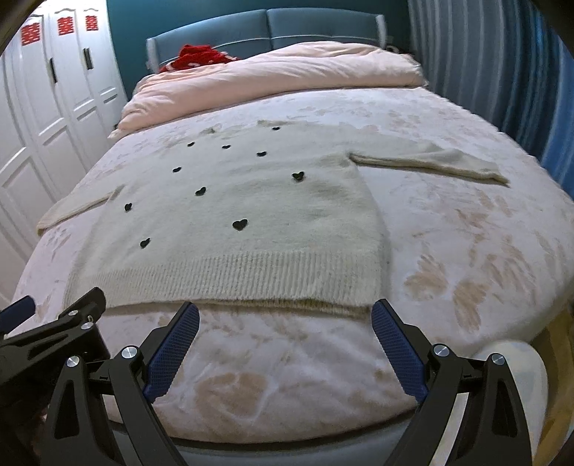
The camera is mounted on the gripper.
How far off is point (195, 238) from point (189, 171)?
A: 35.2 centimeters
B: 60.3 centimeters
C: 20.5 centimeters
C
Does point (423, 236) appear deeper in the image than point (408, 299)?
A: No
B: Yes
B
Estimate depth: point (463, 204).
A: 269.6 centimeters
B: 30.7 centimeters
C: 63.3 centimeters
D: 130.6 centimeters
B
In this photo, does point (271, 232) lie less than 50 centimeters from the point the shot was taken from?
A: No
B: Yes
B
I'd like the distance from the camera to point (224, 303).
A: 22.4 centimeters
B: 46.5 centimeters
A
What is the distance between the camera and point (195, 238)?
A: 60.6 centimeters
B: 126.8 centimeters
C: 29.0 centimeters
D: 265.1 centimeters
C
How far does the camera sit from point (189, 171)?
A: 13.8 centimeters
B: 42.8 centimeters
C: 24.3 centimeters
B
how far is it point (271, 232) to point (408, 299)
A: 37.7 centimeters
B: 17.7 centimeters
B
